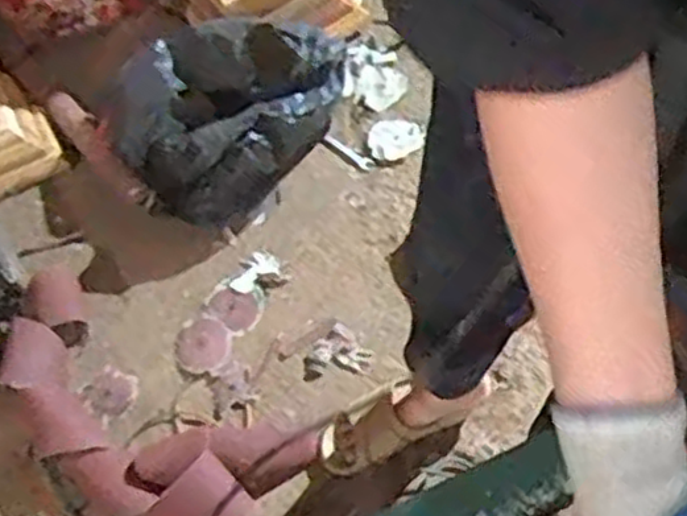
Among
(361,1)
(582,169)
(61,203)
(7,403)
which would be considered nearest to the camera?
(582,169)

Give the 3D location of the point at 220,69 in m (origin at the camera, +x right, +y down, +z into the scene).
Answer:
(-0.197, -0.306, 1.438)

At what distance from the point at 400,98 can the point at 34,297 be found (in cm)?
71.1

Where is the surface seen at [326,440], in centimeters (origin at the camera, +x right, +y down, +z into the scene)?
(-2.3, 26.3, 130.5)

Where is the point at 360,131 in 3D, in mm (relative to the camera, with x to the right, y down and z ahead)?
(32, -227, 1572)

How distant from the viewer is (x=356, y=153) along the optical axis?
1.552 m

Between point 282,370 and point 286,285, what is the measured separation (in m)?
0.141

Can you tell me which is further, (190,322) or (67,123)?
(67,123)

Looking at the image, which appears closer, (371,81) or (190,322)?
(190,322)

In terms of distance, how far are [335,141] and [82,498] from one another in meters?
0.696

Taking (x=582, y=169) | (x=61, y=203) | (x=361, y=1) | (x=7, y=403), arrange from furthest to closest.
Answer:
(x=361, y=1) > (x=61, y=203) > (x=7, y=403) > (x=582, y=169)

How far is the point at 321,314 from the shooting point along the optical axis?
55.44 inches

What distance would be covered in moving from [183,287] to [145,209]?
0.156 meters

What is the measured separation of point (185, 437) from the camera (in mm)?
1283

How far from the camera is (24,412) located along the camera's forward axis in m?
1.321

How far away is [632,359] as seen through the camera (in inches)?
14.67

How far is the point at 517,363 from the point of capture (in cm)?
129.4

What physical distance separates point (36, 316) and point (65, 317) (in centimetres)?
4.3

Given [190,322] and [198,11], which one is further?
[198,11]

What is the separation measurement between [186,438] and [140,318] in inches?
9.30

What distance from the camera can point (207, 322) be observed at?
1.404 meters

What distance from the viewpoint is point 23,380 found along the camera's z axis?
4.383 feet

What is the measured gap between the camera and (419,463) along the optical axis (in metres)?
1.261
